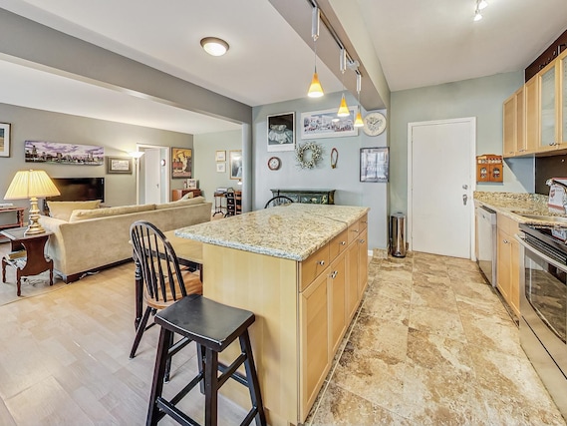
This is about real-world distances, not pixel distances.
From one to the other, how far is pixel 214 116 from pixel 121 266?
2.74 meters

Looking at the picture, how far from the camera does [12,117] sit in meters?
5.03

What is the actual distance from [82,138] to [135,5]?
16.7ft

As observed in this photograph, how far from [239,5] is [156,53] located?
1313 millimetres

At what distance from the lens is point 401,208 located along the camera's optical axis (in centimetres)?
430

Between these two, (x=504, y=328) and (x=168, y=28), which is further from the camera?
(x=168, y=28)

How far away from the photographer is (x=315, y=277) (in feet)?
4.37

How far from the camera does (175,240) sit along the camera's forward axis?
6.59 feet

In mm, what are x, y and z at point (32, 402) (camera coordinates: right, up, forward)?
(-1382, -1044, 1465)

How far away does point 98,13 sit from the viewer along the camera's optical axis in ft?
7.41

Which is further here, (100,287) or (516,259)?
(100,287)

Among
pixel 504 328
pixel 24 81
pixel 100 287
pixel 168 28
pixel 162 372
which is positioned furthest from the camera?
pixel 24 81

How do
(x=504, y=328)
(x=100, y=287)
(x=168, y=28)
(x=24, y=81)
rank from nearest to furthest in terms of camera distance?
(x=504, y=328)
(x=168, y=28)
(x=100, y=287)
(x=24, y=81)

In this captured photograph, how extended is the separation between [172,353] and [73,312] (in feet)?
5.72

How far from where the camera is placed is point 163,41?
2710 millimetres

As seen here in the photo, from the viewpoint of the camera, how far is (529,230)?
1.70 m

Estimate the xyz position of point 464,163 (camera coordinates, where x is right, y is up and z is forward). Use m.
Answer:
(2.65, 0.73, 3.79)

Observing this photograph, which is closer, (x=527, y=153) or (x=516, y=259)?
(x=516, y=259)

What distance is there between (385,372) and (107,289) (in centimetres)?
286

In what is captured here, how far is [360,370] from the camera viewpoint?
5.46 feet

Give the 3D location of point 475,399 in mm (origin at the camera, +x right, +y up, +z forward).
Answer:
(1059, -1025, 1427)

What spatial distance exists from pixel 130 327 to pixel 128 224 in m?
1.80

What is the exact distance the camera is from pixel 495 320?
2179 mm
